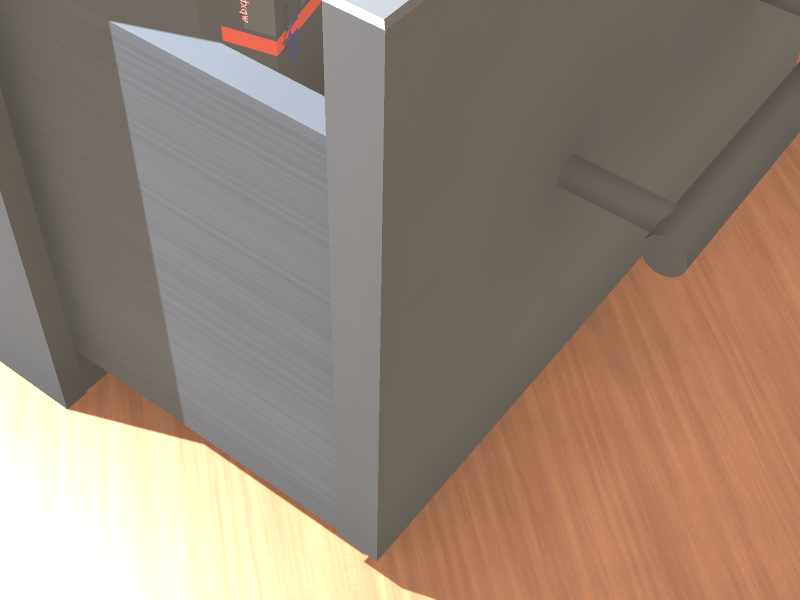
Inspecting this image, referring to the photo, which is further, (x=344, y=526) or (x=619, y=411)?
(x=619, y=411)

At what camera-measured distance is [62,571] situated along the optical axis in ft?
0.992

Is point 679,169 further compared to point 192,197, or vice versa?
point 679,169

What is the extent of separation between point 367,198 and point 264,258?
0.044 meters

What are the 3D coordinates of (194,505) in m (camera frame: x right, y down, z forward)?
(-0.053, 0.053, 0.315)

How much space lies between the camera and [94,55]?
9.36 inches

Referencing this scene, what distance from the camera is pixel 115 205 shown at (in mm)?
271

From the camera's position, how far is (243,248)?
248mm

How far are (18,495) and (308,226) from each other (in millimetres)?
137

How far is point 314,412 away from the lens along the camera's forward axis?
0.272 metres

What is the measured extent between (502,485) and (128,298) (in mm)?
108

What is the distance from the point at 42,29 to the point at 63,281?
0.289ft

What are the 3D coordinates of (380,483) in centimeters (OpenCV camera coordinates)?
(-0.4, 4.1, 27.1)

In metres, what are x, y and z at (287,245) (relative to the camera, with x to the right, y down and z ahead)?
(-0.022, -0.011, 0.236)

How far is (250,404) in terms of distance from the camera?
0.953 feet

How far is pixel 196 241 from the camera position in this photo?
258 mm

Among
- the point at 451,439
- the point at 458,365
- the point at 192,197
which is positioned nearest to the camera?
the point at 192,197

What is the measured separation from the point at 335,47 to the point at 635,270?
0.672ft

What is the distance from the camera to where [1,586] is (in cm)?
29.9

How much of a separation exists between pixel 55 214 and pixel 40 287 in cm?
2.0

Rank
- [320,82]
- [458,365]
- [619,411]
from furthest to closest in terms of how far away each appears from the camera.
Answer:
[320,82] → [619,411] → [458,365]

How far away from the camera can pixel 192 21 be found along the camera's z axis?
17.13 inches

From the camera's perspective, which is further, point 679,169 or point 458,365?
point 679,169
